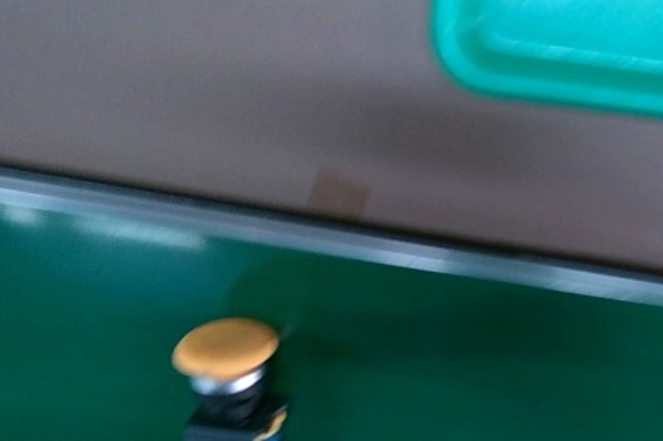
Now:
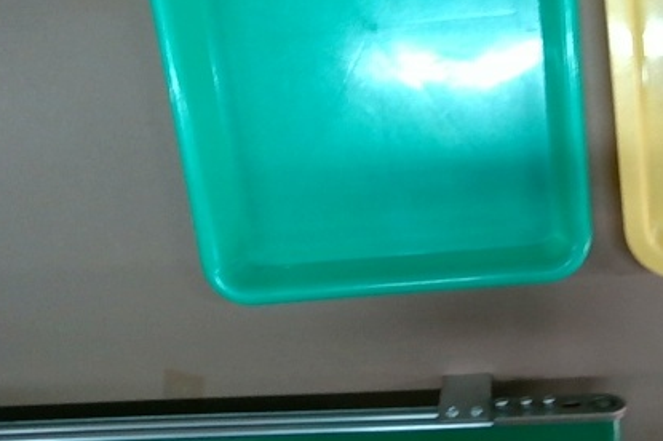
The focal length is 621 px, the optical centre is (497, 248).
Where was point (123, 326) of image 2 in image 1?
[276, 95]
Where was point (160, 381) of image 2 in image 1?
[308, 182]
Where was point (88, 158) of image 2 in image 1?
out of view
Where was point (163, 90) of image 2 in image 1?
out of view
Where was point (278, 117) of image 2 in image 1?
out of view
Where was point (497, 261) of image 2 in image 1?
out of view
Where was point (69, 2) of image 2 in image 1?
out of view
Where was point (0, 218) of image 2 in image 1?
out of view
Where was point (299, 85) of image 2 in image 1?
out of view
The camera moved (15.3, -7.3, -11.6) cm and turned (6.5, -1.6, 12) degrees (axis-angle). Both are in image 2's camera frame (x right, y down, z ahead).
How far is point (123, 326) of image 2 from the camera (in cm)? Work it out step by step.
Match in image 1: (276, 95)
Lens distortion: small
Corrected for the turn = (276, 95) rotated by (-6.5, 1.6, -12) degrees = (280, 214)
Shift in x = 280 − 123 = 157 px
Pixels from centre = 280 − 497 = -217 px
Depth = (focal length × move right − pixels from centre × move ahead) ÷ shift = (621 × 15.3 − (-217) × (-11.6)) ÷ 157 = (9501.3 − 2517.2) ÷ 157 = 6984.1 ÷ 157 = 44.5 cm
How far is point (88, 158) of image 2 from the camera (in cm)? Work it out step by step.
Match in image 1: out of view, so can't triangulate
Depth ≈ 40.8 cm
